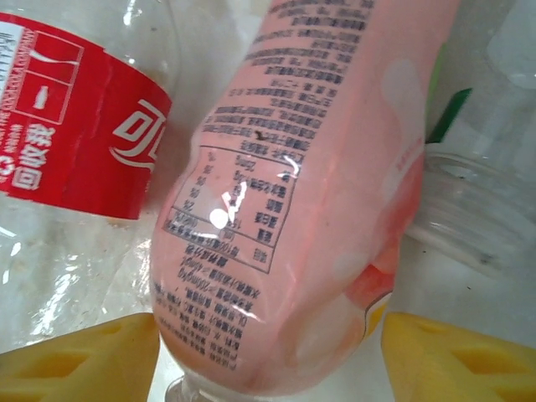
Operator: Along the gripper's forward direction, how far do the fingertips have left to the red-labelled bottle located at (75, 151)? Roughly is fine. Don't use digits.
Robot: two centimetres
Operator: To center the pink bottle located at (310, 209) on the gripper's axis, what sideways and vertical motion is required? Roughly is fine. Don't use digits.
Robot: one centimetre to the right / four centimetres up
Operator: Need to align with the red-labelled bottle located at (75, 151): what's my horizontal and vertical correction? Roughly is fine. Don't use digits.
Robot: five centimetres to the left / five centimetres up
